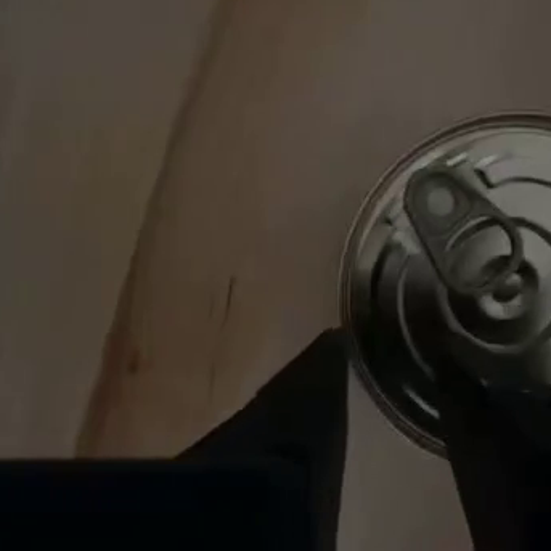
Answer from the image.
To center the gripper on the tin seen at (x=522, y=278), go left or right?
Right.
Could you estimate how far the tin seen at (x=522, y=278) is from the camera in centimeters?
About 15.8 centimeters.
